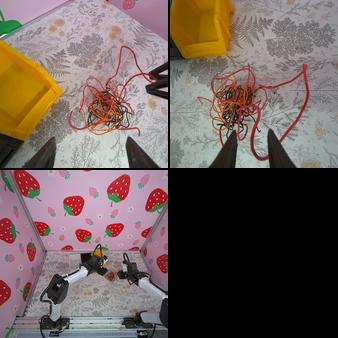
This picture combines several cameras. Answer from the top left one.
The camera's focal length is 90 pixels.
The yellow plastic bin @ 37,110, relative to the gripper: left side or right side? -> Left
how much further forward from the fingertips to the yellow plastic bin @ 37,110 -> Around 9.5 cm
